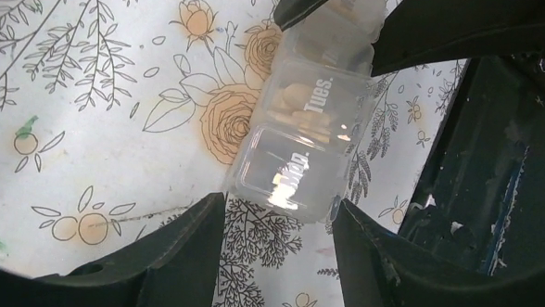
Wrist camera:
Question: Estimate the left/right move needed to align the gripper with the fern-and-flower table cover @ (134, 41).
a: left: 0.064 metres
b: right: 0.064 metres
Answer: a

Question: By how much should the gripper move forward to bring its tips level with the fern-and-flower table cover?
a: 0.061 metres
b: 0.124 metres
Answer: a

